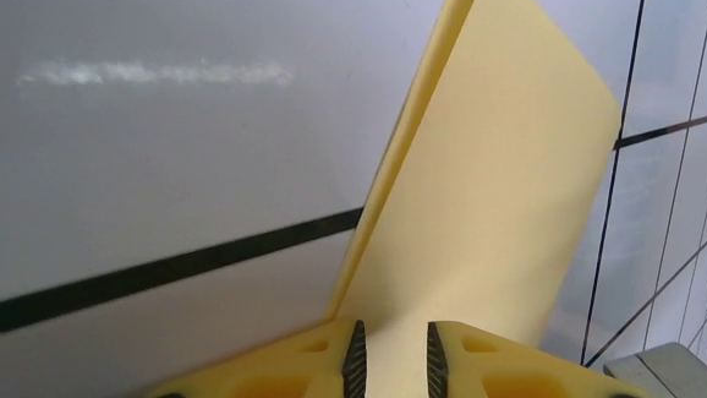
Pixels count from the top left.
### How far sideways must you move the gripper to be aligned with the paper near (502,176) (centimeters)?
Right: 2.8 cm

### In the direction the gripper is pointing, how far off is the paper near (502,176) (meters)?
0.042 m

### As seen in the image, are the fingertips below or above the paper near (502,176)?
Below

